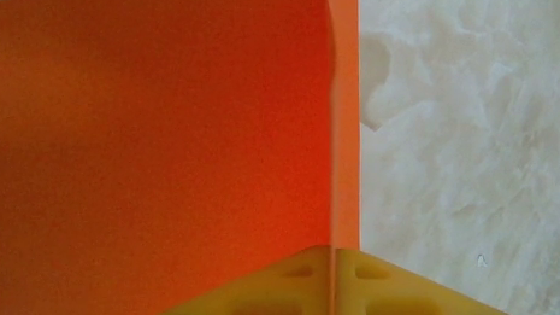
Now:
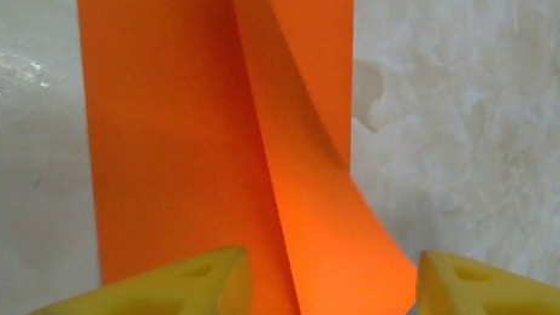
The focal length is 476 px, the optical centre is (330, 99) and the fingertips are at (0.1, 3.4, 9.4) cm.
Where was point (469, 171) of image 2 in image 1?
[485, 161]
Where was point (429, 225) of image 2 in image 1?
[434, 229]
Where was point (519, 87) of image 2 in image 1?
[550, 55]
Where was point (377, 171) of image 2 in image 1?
[377, 179]
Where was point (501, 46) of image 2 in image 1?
[536, 5]
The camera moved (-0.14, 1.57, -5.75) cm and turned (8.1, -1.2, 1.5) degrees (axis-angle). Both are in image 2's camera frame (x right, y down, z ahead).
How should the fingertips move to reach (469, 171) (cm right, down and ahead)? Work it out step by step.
In image 1: (485, 161)
Lens distortion: small
With the camera's turn undone = (485, 161) rotated by (-8.1, 1.2, -1.5) degrees = (503, 227)
Parallax in y = 227 - 171 = 56 px
Pixels from centre = 227 - 99 = 128 px
Depth = (focal length × move down - pixels from centre × move ahead) / parallax = (476 × 1.57 - 128 × (-5.75)) / 56 = (747.32 - (-736)) / 56 = 1483.32 / 56 = 26.5 cm
Right of the camera = (x - centre x) × depth / focal length = (469 - 330) × 26.5 / 476 = 7.7 cm
Down from the camera = (y - centre y) × depth / focal length = (171 - 99) × 26.5 / 476 = 4.0 cm
Offset = (right, down, depth) - fingertips = (7.7, 4.0, 26.5) - (0.1, 3.4, 9.4) = (7.6, 0.6, 17.1) cm
Would closing now pinch that exact spot? no
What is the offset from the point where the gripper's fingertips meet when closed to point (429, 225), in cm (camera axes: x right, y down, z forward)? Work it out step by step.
In image 1: (434, 229)
Lens distortion: small
With the camera's turn undone = (434, 229) rotated by (-8.1, 1.2, -1.5) degrees = (455, 302)
Parallax in y = 302 - 225 = 77 px
Pixels from centre = 302 - 99 = 203 px
Depth = (focal length × move down - pixels from centre × move ahead) / parallax = (476 × 1.57 - 203 × (-5.75)) / 77 = (747.32 - (-1167.25)) / 77 = 1914.57 / 77 = 24.9 cm
Right of the camera = (x - centre x) × depth / focal length = (429 - 330) × 24.9 / 476 = 5.2 cm
Down from the camera = (y - centre y) × depth / focal length = (225 - 99) × 24.9 / 476 = 6.6 cm
Offset = (right, down, depth) - fingertips = (5.2, 6.6, 24.9) - (0.1, 3.4, 9.4) = (5.1, 3.2, 15.5) cm
Would closing now pinch that exact spot? no
